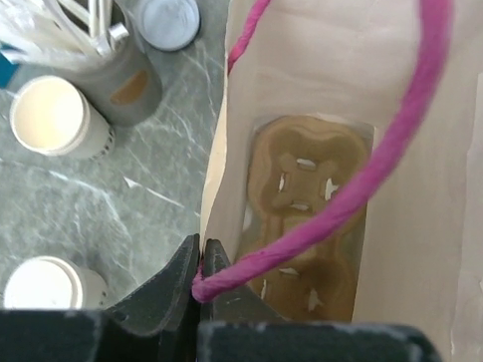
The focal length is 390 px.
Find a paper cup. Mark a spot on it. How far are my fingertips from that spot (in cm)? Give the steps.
Where the fingertips would meet: at (205, 247), depth ≈ 14.9 cm
Paper cup: at (55, 123), depth ≈ 44.3 cm
Forward = object depth − fingertip depth = 44.3 − 14.9 = 29.4 cm
Right of the fingertips ≈ -18.3 cm
Down from the fingertips ≈ -10.6 cm
Distance = √(forward² + right² + down²) = √(29.4² + (-18.3)² + (-10.6)²) = 36.2 cm
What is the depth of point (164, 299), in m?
0.087
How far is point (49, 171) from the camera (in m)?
0.568
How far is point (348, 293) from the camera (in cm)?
35.2
